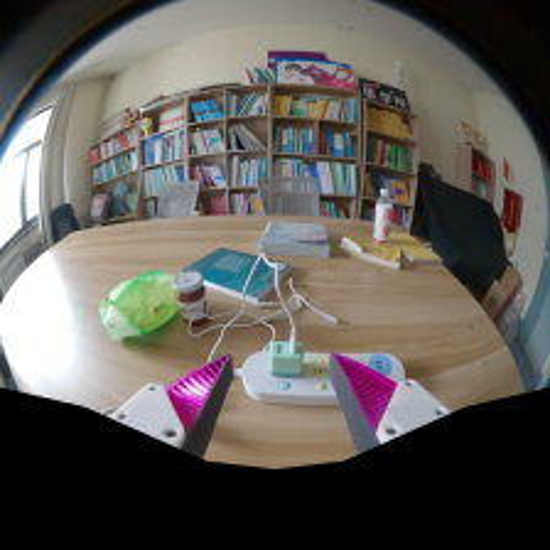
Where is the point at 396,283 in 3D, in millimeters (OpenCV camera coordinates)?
(325, 24, 512)

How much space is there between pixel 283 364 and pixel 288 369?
1.1 cm

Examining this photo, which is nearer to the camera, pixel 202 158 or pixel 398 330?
pixel 398 330

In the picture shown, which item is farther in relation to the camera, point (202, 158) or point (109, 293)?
point (202, 158)

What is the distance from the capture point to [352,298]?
1.513 ft

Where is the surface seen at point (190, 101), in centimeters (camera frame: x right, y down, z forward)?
(-84.6, -171.5, 145.4)

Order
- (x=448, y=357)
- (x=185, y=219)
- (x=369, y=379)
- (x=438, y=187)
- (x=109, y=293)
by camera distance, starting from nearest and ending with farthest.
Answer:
(x=369, y=379)
(x=448, y=357)
(x=109, y=293)
(x=185, y=219)
(x=438, y=187)

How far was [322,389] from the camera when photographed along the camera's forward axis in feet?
0.79

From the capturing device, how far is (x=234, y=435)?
20.6cm

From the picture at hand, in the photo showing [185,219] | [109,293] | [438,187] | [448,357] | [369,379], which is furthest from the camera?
[438,187]

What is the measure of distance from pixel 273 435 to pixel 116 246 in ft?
3.11

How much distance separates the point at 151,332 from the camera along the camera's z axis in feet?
1.16

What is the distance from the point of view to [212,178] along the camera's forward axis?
1.84m

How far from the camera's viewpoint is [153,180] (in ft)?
6.00

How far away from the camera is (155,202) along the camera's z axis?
1.95 meters

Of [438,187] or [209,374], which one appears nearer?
[209,374]

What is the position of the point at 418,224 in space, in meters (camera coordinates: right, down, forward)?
(1.455, -0.509, 1.785)

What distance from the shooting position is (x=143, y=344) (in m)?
0.33

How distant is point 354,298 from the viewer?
1.504ft

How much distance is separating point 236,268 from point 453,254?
1.84 meters

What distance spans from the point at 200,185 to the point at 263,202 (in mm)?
894

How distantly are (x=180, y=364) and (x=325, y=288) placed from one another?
351mm

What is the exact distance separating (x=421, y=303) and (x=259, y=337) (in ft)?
1.29
